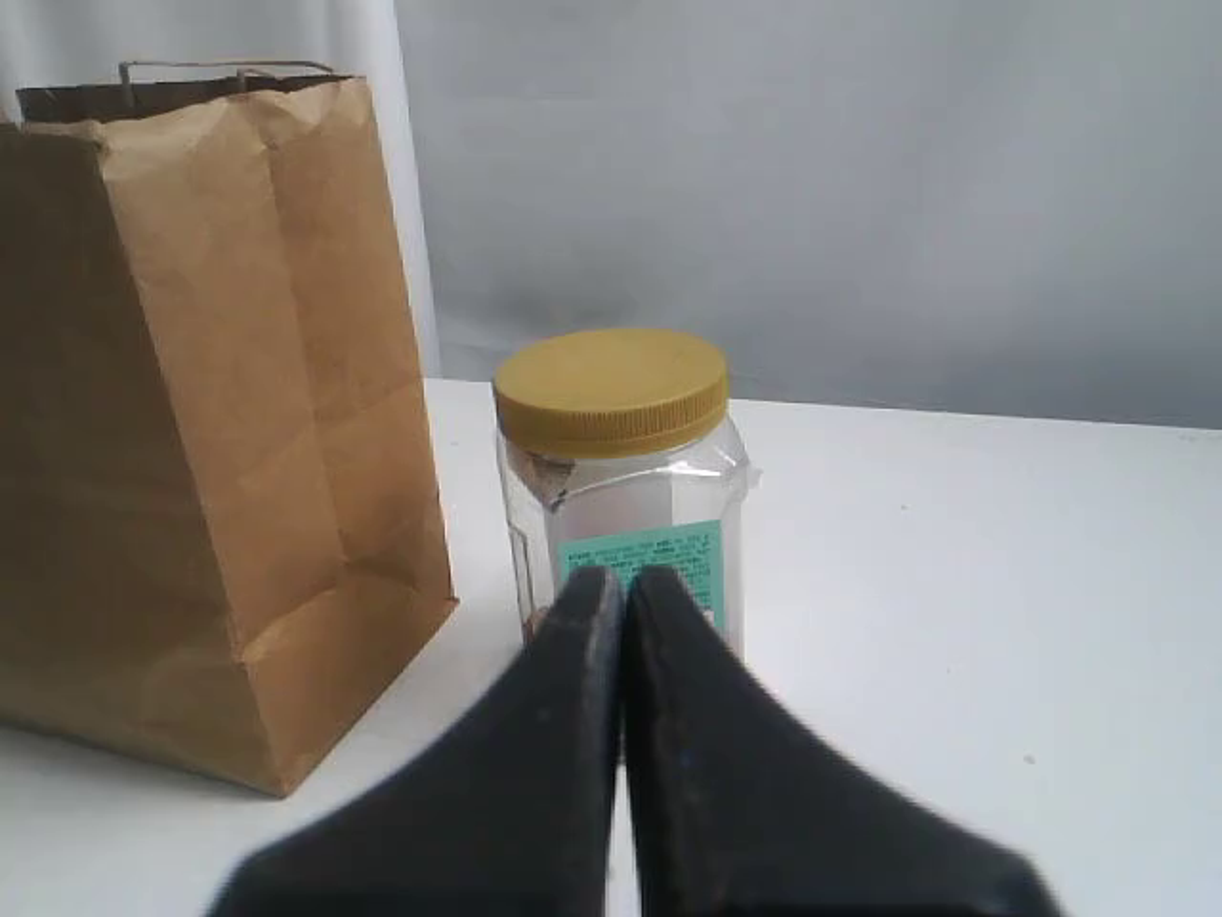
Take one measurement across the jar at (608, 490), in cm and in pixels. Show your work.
Real size ~ 9.5 cm
Endpoints: (503, 490), (747, 490)
Size in pixels = 747 - 503 = 244 px
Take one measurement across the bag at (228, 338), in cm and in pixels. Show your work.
Real size ~ 30.5 cm
Endpoints: (228, 79), (228, 778)
Size in pixels = 778 - 79 = 699 px
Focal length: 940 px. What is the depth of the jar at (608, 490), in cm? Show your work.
Distance = focal length * real size / size in pixels = 940 * 9.5 / 244 = 36.6 cm
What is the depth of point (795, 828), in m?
0.060
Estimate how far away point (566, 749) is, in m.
0.073
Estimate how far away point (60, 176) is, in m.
0.298
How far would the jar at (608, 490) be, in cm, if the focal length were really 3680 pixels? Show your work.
Distance = focal length * real size / size in pixels = 3680 * 9.5 / 244 = 143.3 cm
